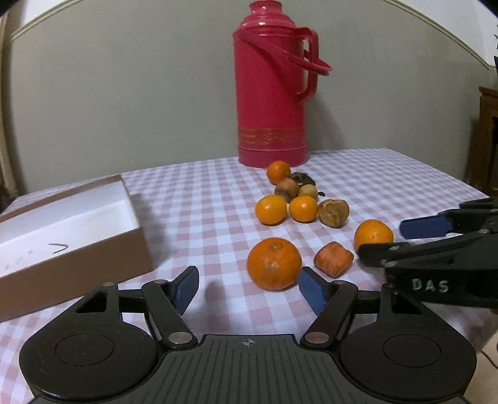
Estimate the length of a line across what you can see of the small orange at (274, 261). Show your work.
True size ≈ 4.0 cm
Endpoints: (265, 289), (282, 238)
Size in the image = sqrt((282 - 265)^2 + (289 - 238)^2) = 54 px
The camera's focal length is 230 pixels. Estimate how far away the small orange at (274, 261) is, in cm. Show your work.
Distance = focal length * true size / size in the image = 230 * 4.0 / 54 = 17.0 cm
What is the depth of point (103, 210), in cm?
31.3
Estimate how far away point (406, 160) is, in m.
0.509
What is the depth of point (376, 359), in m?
0.047
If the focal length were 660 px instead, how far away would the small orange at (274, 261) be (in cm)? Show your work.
Distance = focal length * true size / size in the image = 660 * 4.0 / 54 = 48.9 cm
